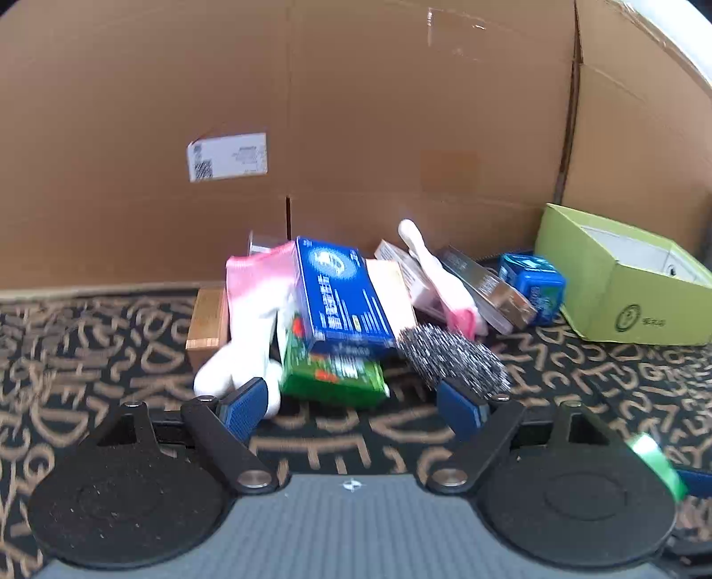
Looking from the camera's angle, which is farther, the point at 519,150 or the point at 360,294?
the point at 519,150

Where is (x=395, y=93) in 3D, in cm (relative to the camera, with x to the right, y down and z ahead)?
(4.2, -20.3, 27.6)

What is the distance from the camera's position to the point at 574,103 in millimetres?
289

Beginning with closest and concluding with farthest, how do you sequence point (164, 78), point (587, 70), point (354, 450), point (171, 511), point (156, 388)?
point (171, 511) → point (354, 450) → point (156, 388) → point (164, 78) → point (587, 70)

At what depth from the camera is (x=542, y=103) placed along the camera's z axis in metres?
0.292

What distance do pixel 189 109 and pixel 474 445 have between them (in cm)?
33.9

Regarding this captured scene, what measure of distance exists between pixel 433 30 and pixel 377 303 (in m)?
0.278

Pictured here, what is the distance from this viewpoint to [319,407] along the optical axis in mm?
203

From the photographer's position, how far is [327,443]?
0.588 ft

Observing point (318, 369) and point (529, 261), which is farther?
point (529, 261)

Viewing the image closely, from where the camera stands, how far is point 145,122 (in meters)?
0.247

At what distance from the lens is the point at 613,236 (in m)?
0.350

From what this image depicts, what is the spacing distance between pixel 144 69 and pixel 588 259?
1.564ft

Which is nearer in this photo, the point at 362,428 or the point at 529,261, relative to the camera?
the point at 362,428

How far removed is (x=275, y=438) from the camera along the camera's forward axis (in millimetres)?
179

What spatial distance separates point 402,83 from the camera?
0.271m

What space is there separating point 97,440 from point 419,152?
342mm

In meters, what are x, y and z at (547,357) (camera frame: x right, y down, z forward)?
(0.172, 0.049, 0.253)

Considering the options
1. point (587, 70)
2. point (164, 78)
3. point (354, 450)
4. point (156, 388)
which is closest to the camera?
point (354, 450)

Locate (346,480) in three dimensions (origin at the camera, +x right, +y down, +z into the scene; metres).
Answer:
(-0.001, 0.036, 0.061)

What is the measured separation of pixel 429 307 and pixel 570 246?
0.622 feet

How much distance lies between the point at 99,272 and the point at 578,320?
0.534m

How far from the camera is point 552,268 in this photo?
0.288m
